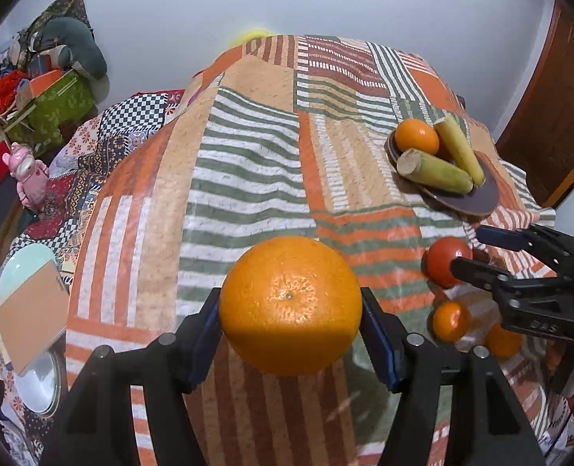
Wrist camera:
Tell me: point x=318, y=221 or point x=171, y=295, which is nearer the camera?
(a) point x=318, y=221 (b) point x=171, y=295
(b)

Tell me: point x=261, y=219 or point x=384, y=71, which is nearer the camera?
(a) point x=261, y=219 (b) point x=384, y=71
(a)

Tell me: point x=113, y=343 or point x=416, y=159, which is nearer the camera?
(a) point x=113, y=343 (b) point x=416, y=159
(a)

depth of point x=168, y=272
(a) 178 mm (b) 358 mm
(a)

